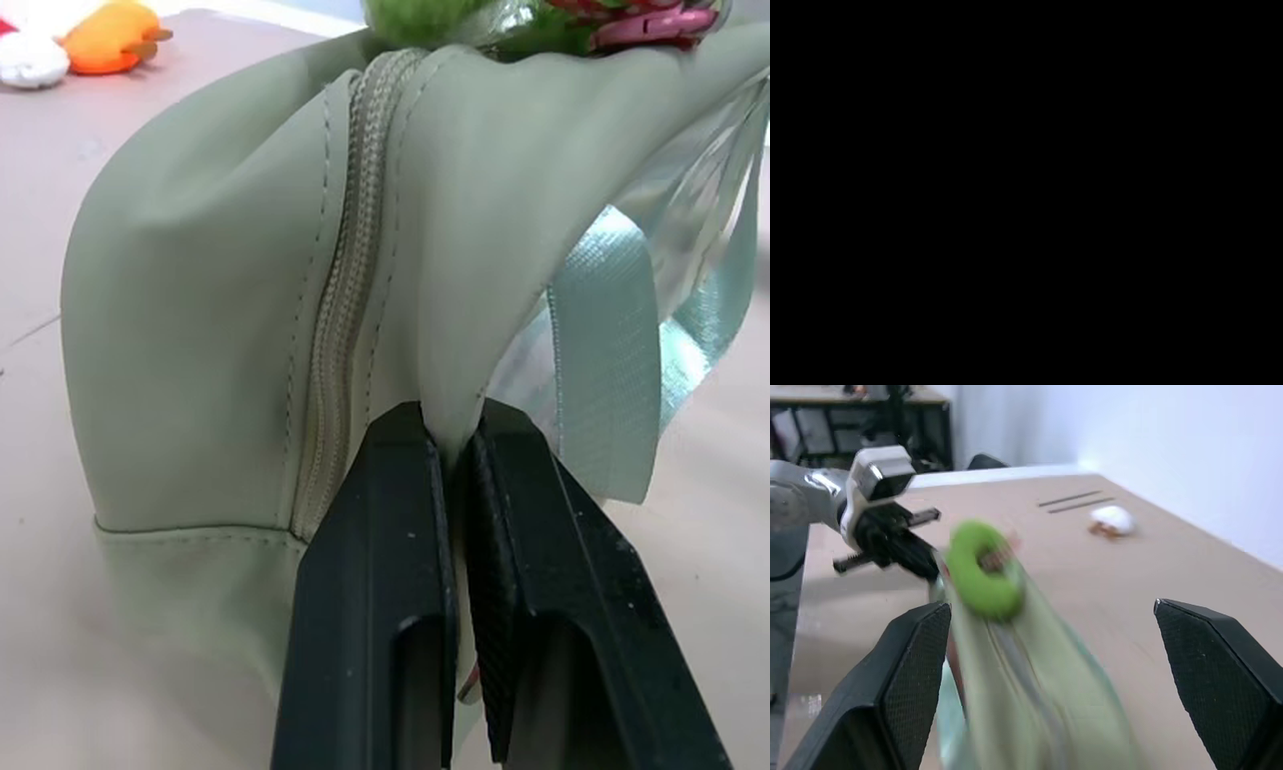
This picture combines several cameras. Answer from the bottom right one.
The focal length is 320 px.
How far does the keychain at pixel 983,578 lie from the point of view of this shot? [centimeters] about 22.5 cm
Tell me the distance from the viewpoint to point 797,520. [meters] about 0.333 m
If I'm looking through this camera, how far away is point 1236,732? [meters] about 0.066 m
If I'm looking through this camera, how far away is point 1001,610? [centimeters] about 22.3 cm
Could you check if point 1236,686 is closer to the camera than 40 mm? no
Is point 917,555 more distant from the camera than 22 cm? yes
